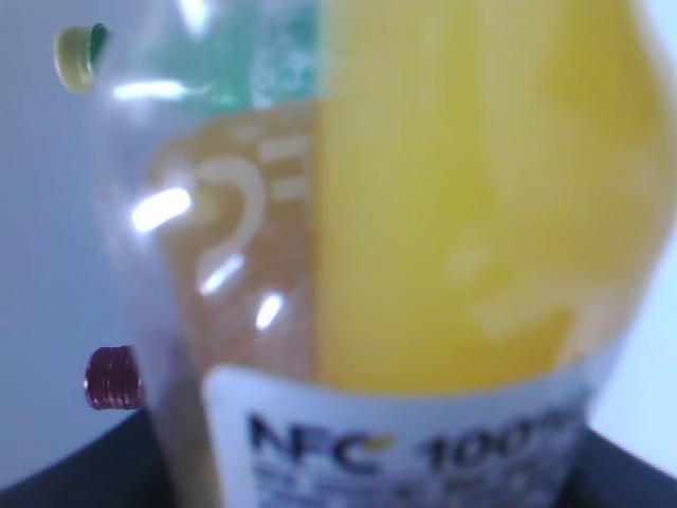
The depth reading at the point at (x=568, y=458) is 73 millimeters.
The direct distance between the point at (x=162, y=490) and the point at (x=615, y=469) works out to 60 millimeters.
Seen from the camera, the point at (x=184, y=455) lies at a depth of 78 millimeters.
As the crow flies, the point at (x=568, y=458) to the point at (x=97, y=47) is 271 millimeters.
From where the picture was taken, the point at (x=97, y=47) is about 259 millimeters away.
